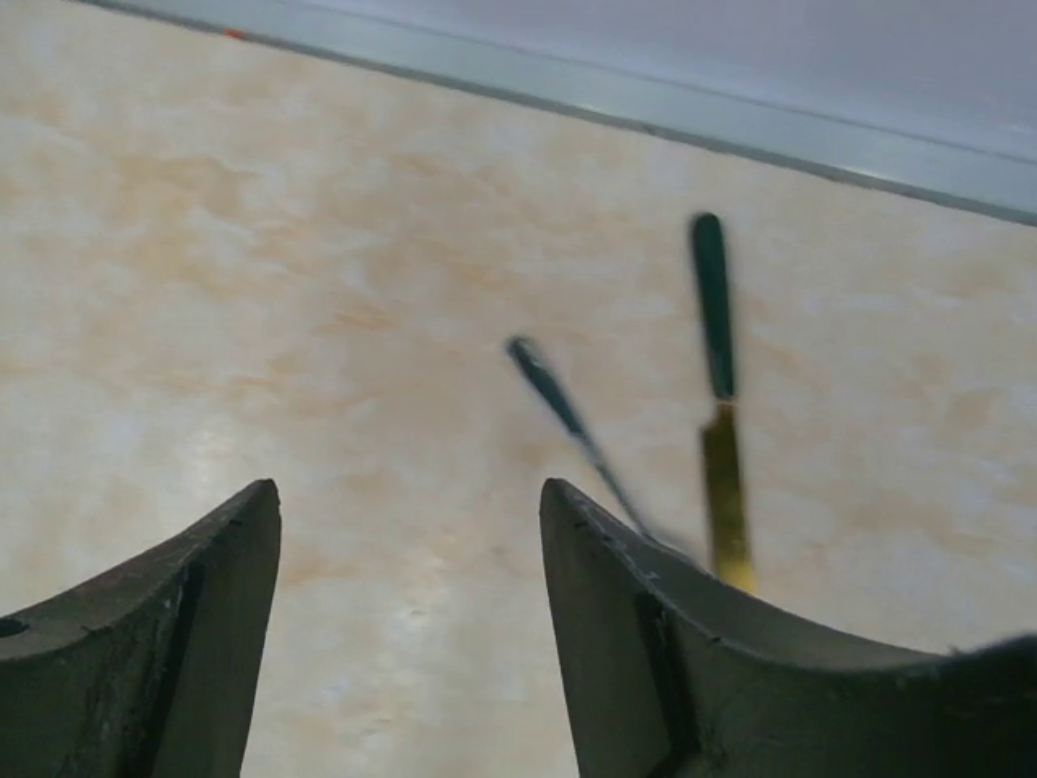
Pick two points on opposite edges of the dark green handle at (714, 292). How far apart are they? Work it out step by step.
Real span ≈ 8.5 cm
Edge pixels: (703, 214), (730, 398)
Span in the image = √((730 − 703)² + (398 − 214)²) = 186 px
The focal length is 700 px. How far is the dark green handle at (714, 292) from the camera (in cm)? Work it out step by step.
Depth = focal length × real span / span in the image = 700 × 8.5 / 186 = 32.0 cm
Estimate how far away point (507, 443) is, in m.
0.329
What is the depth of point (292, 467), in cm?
35.1
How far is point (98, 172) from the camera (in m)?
0.393
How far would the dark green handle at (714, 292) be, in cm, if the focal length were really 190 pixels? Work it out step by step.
Depth = focal length × real span / span in the image = 190 × 8.5 / 186 = 8.7 cm
